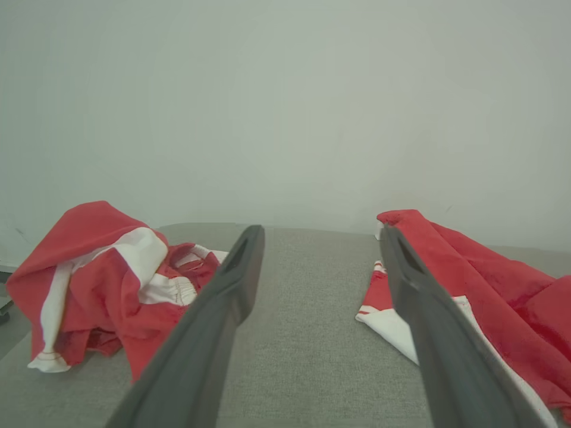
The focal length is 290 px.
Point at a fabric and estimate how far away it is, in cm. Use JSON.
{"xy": [104, 286], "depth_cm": 21.5}
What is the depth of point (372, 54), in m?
0.528
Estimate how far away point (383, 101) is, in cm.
55.9
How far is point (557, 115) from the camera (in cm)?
56.3
